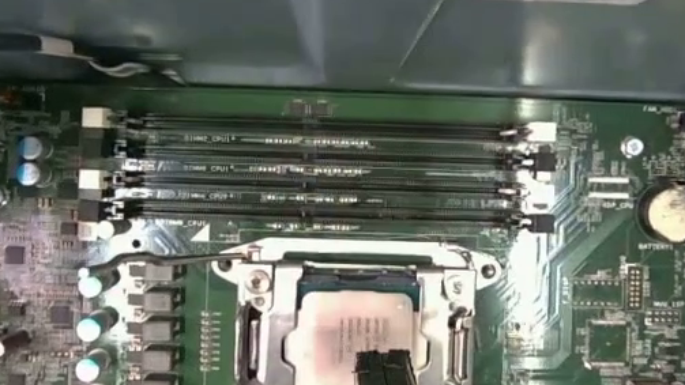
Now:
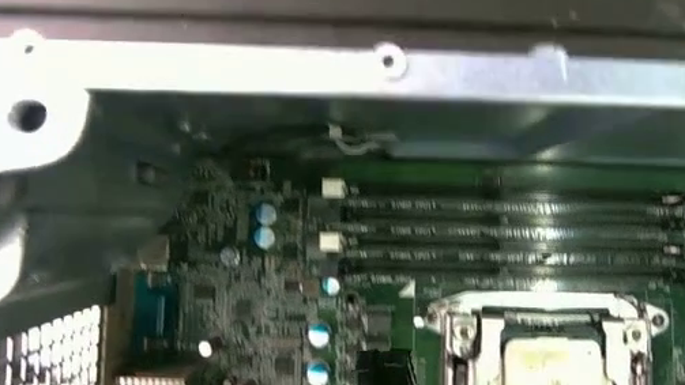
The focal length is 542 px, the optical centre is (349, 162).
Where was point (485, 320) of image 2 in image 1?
[280, 269]
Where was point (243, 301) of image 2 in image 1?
[14, 246]
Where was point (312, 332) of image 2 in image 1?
[83, 280]
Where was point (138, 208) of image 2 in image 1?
out of view
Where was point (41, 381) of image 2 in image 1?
out of view
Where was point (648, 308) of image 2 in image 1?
[477, 257]
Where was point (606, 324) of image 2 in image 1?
[423, 275]
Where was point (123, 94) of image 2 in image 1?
out of view
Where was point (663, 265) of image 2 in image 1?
[498, 209]
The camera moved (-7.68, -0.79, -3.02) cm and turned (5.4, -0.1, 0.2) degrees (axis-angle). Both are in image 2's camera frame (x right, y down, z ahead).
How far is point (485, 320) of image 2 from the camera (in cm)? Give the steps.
Match in image 1: (280, 269)
Lens distortion: small
Corrected for the turn = (280, 269) rotated by (-5.4, 0.1, -0.2) degrees = (280, 323)
Shift in x = 280 - 485 = -205 px
Pixels from centre = 280 - 349 = -69 px
Depth = (focal length × move right - pixels from centre × move ahead) / shift = (542 × (-7.68) - (-69) × (-3.02)) / (-205) = (-4162.56 - 208.38) / (-205) = -4370.94 / (-205) = 21.3 cm
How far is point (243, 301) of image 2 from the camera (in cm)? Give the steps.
Match in image 1: (14, 246)
Lens distortion: small
Corrected for the turn = (14, 246) rotated by (-5.4, 0.1, -0.2) degrees = (9, 300)
Shift in x = 9 - 243 = -234 px
Pixels from centre = 9 - 349 = -340 px
Depth = (focal length × move right - pixels from centre × move ahead) / shift = (542 × (-7.68) - (-340) × (-3.02)) / (-234) = (-4162.56 - 1026.8) / (-234) = -5189.36 / (-234) = 22.2 cm
